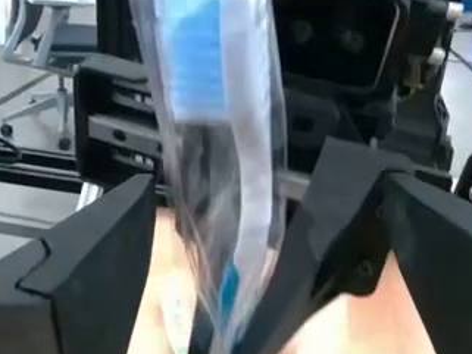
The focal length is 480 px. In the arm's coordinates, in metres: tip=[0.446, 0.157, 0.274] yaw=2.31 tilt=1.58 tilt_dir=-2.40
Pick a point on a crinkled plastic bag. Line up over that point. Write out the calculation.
Crinkled plastic bag: pixel (202, 15)
Spot straight below the gripper: (269, 279)
Gap right in the picture ≈ -0.019 m
Gap up in the picture ≈ 0.001 m
Picture right, in the arm's axes = (cos(yaw), sin(yaw)) = (cos(2.31), sin(2.31)) = (-0.674, 0.739)
Picture up, in the arm's axes = (-sin(yaw), cos(yaw)) = (-0.739, -0.674)
Move = gap right × picture right + gap up × picture up = -0.019 × (-0.674, 0.739) + 0.001 × (-0.739, -0.674) = (0.012, -0.015) m
Target = tip + move = (0.446, 0.157) + (0.012, -0.015) = (0.458, 0.142) m
Distance to move = √(0.012² + (-0.015)²) = 0.019 m
Already lined up (within 0.02 m)? 0.019 < 0.02, so yes
